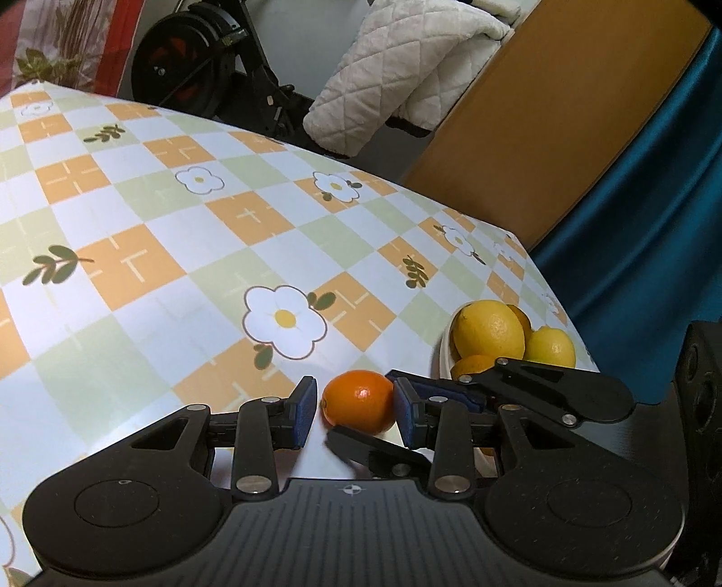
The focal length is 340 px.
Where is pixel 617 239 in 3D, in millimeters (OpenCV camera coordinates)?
(532, -134, 519)

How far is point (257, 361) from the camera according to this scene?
17.9cm

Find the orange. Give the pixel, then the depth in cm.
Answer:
(359, 401), 15.7 cm

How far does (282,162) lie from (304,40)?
1016 millimetres

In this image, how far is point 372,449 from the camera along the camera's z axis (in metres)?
0.141

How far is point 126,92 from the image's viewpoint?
0.862m

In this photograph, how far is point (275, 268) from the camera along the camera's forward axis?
0.230m

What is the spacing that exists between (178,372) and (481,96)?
0.622m

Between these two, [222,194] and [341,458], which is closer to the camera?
[341,458]

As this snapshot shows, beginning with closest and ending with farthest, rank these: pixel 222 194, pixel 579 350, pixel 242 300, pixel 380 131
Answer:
pixel 242 300
pixel 222 194
pixel 579 350
pixel 380 131

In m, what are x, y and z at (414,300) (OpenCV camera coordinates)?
(0.053, -0.005, 0.291)

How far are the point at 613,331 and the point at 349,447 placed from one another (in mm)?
609

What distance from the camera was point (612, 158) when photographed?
477 millimetres

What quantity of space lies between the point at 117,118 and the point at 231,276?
24.4cm

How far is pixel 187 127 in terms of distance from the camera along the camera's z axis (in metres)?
0.292

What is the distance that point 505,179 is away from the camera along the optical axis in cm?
57.9

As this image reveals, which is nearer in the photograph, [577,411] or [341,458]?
[577,411]

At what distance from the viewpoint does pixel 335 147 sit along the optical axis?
2.386ft
